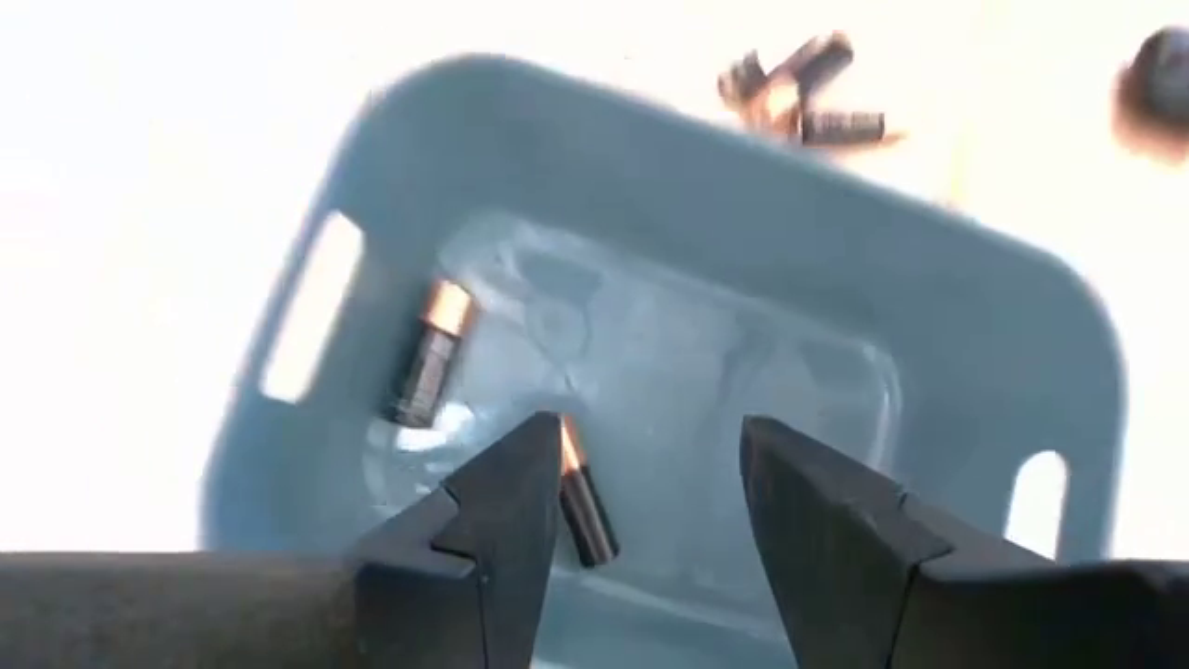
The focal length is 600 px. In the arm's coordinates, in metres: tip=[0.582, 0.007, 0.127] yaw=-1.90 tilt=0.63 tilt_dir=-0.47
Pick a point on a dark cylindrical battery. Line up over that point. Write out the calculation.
Dark cylindrical battery: pixel (827, 129)
Going straight down, the gripper lands at: (598, 479)
Error right in the image ≈ 0.094 m
Error up in the image ≈ 0.141 m
Image right, in the arm's axes = (cos(yaw), sin(yaw)) = (cos(-1.90), sin(-1.90)) = (-0.323, -0.946)
Image up, in the arm's axes = (-sin(yaw), cos(yaw)) = (0.946, -0.323)
Move = error right × image right + error up × image up = 0.094 × (-0.323, -0.946) + 0.141 × (0.946, -0.323) = (0.103, -0.134) m
Target = tip + move = (0.582, 0.007) + (0.103, -0.134) = (0.685, -0.127) m
Distance to move = √(0.103² + (-0.134)²) = 0.169 m
Lined up before the move (within 0.02 m)? 0.169 ≥ 0.02, so no
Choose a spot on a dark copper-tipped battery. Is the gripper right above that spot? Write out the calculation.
Dark copper-tipped battery: pixel (415, 391)
Going straight down, the gripper lands at: (598, 479)
Error right in the image ≈ -0.064 m
Error up in the image ≈ 0.029 m
Image right, in the arm's axes = (cos(yaw), sin(yaw)) = (cos(-1.90), sin(-1.90)) = (-0.323, -0.946)
Image up, in the arm's axes = (-sin(yaw), cos(yaw)) = (0.946, -0.323)
Move = error right × image right + error up × image up = -0.064 × (-0.323, -0.946) + 0.029 × (0.946, -0.323) = (0.048, 0.051) m
Target = tip + move = (0.582, 0.007) + (0.048, 0.051) = (0.630, 0.058) m
Distance to move = √(0.048² + 0.051²) = 0.070 m
Lined up (within 0.02 m)? 0.070 ≥ 0.02, so no
